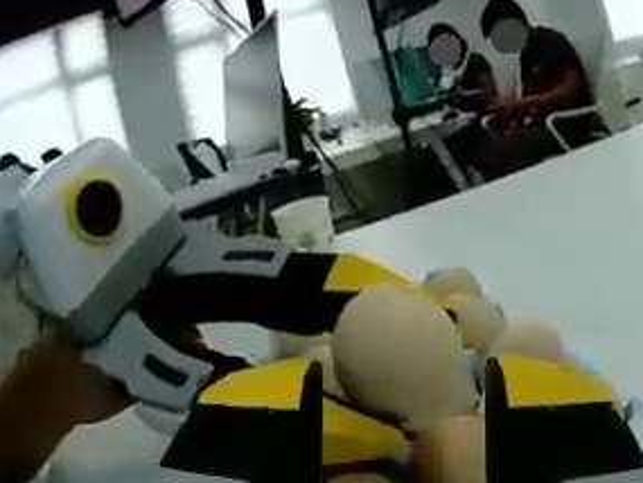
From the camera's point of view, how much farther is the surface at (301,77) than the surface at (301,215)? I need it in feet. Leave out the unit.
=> 12.7
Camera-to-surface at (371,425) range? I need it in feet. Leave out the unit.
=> 0.4
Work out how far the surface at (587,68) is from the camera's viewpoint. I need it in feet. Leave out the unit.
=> 6.1
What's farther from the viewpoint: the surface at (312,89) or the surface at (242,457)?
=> surface at (312,89)
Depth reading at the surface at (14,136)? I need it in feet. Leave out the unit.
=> 13.9
